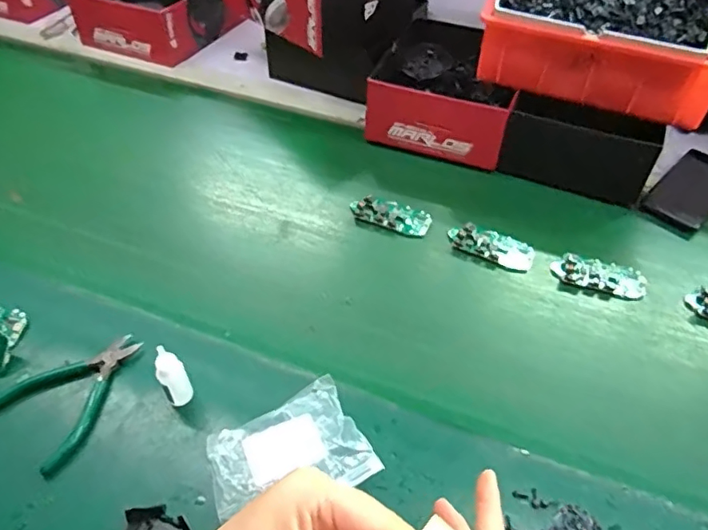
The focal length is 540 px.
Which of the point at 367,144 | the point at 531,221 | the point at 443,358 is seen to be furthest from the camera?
the point at 367,144

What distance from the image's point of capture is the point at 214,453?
1.467 ft

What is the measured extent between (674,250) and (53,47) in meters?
1.02

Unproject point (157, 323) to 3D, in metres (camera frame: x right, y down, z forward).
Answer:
(-0.194, 0.058, 0.544)

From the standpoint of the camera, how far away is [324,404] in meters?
0.46

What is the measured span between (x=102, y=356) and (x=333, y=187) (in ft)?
1.14

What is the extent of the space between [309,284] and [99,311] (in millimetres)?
211

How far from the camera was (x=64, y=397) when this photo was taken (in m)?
0.49

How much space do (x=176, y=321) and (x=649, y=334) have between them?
48.4 cm

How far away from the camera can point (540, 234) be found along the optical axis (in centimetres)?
66.8

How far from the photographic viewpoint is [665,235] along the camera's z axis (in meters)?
0.65

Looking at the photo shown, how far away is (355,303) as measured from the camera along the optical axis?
22.51 inches

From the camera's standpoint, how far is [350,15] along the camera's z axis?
76.1 cm

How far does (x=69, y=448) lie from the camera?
45.7cm

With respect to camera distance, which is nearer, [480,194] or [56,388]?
[56,388]

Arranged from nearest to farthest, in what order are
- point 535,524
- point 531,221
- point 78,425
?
point 535,524 → point 78,425 → point 531,221

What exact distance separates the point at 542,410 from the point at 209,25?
0.84 m

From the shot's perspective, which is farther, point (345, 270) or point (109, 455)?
point (345, 270)

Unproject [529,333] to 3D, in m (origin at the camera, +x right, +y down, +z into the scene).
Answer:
(0.181, 0.070, 0.551)

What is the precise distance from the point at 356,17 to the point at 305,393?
0.55 meters

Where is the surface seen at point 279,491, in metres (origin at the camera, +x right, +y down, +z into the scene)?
(-0.033, 0.102, 0.247)

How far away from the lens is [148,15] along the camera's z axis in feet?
2.79

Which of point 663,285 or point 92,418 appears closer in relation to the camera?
point 92,418
